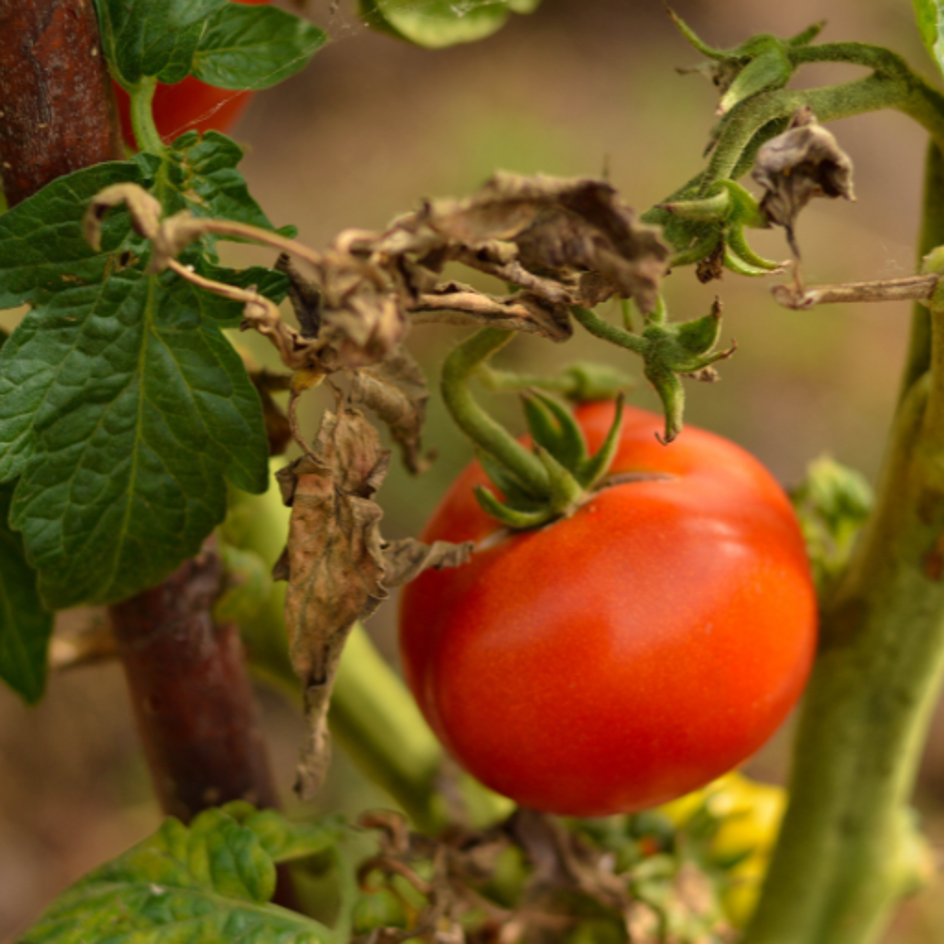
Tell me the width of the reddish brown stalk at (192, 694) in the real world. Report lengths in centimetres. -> 2.0 centimetres.
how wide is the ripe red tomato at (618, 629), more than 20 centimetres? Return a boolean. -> False
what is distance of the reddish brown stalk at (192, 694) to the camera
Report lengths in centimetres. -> 28.1 centimetres.
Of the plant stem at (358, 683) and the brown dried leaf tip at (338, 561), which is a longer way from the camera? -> The plant stem.
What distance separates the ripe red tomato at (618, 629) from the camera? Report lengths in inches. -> 10.1 inches.
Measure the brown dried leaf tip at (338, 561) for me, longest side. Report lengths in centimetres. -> 5.7 centimetres.
